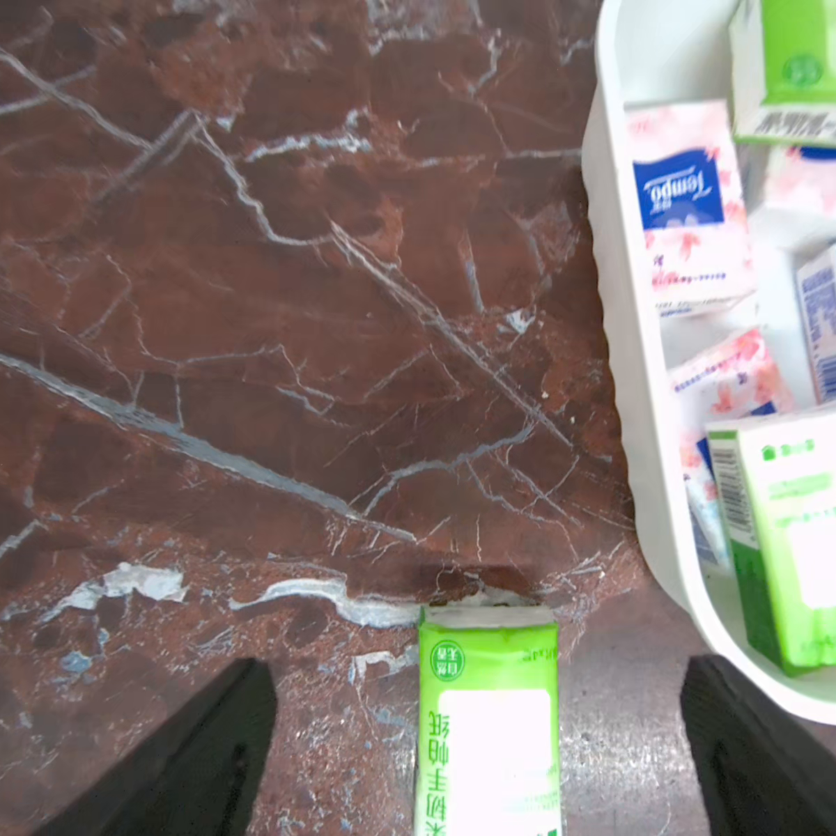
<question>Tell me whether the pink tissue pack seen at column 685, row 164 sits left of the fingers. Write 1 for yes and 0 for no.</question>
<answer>0</answer>
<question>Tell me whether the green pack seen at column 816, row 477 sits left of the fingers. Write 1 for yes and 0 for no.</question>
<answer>0</answer>
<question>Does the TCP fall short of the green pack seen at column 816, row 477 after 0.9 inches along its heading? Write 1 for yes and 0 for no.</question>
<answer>1</answer>
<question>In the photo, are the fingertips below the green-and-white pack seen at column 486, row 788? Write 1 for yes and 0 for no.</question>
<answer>0</answer>
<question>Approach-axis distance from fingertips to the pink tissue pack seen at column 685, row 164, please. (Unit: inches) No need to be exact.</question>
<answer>Roughly 6 inches</answer>
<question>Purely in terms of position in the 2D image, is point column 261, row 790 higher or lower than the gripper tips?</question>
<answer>Lower</answer>
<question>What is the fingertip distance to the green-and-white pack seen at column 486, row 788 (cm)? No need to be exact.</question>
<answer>Roughly 9 centimeters</answer>
